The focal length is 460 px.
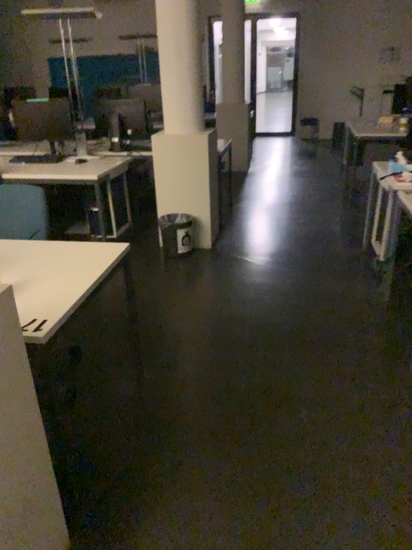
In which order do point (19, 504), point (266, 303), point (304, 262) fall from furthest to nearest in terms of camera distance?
1. point (304, 262)
2. point (266, 303)
3. point (19, 504)

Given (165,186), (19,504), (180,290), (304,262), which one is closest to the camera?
(19,504)

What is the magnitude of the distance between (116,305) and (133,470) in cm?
140

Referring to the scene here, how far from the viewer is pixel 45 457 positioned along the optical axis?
1.35 metres

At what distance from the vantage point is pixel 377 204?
3.19m

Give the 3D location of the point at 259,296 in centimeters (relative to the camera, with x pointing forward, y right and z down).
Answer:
(314, 37, 19)

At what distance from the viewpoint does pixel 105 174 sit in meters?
3.74

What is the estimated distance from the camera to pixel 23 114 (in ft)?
13.6

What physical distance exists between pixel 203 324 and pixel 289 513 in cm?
136

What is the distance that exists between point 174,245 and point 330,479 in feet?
8.09

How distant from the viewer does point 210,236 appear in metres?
3.99

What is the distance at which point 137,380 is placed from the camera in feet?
7.65

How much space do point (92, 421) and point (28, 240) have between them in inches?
35.6

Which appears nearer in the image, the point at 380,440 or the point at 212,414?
the point at 380,440

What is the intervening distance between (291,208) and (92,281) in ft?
11.8

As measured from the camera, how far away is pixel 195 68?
3582 mm

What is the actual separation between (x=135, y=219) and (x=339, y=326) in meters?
2.68

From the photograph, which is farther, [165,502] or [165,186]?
[165,186]

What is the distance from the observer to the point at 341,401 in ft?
7.00

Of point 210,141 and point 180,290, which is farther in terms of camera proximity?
point 210,141

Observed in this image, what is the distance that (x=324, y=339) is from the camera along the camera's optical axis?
2623 mm

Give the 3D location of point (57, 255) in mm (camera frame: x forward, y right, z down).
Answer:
(1961, -629, -57)

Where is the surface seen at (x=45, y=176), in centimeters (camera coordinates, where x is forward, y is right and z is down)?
(356, -124, -72)
